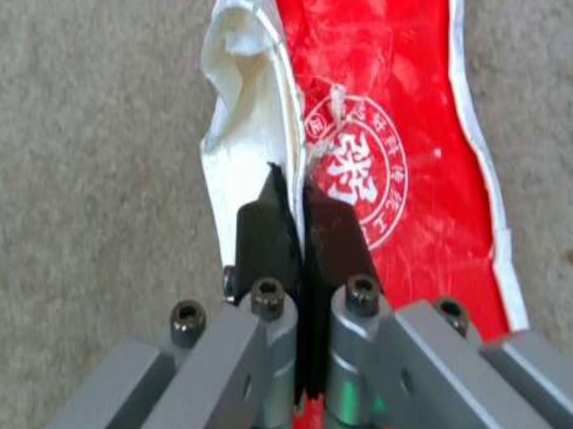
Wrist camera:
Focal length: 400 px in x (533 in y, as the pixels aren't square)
Q: Camera-to-red snack wrapper at [391, 105] range?
A: The depth is 141 millimetres.
Q: Camera-to-point at [448, 35] range?
A: The depth is 143 millimetres.
Q: Camera-to-point at [152, 59] range?
A: The depth is 161 millimetres.
